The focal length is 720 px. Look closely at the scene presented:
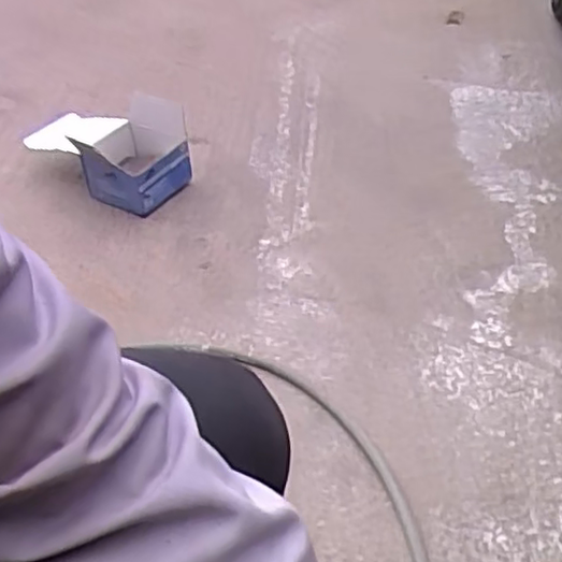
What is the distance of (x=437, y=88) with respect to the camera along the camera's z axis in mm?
1496

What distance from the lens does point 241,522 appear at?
324mm

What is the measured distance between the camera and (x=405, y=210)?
121.1 cm

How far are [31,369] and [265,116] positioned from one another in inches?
48.85

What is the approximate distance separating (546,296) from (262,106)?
2.405 feet

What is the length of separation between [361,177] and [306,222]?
162 millimetres

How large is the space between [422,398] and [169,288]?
413mm

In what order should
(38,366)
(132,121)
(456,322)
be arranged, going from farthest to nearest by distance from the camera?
1. (132,121)
2. (456,322)
3. (38,366)

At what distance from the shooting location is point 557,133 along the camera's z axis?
4.444 ft

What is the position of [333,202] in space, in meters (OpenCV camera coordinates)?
(0.089, -0.132, 1.206)

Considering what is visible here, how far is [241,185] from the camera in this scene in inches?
49.54

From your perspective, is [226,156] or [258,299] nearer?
[258,299]

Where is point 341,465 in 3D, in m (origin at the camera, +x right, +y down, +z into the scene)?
(0.069, 0.211, 0.823)

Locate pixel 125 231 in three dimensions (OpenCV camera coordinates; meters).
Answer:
(-0.259, -0.082, 1.193)

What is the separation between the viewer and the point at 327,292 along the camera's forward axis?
1.049m

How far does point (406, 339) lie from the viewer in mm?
968

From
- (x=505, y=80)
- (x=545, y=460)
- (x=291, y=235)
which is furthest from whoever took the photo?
(x=505, y=80)

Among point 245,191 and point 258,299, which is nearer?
point 258,299

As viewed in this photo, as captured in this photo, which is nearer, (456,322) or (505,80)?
(456,322)

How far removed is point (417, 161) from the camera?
132.1cm

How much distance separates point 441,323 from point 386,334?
3.07 inches

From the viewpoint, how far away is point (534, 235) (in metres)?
1.123

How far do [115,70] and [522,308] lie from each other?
1079mm
